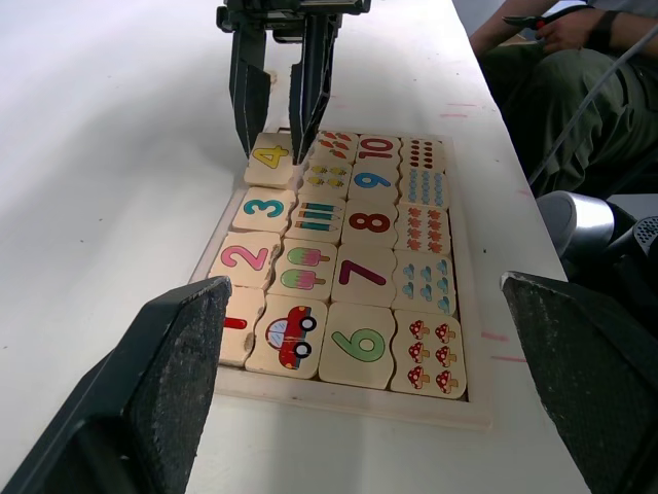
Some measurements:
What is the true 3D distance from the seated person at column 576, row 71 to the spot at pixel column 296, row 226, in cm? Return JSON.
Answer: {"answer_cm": 74.7}
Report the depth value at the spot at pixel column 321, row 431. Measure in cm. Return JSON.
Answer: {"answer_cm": 14.2}
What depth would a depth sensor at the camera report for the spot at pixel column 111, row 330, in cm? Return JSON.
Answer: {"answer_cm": 16.7}
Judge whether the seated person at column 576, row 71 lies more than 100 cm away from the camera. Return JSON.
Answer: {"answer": false}
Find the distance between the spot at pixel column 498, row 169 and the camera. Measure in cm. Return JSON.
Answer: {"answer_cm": 26.4}
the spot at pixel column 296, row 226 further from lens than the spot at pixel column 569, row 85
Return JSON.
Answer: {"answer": false}
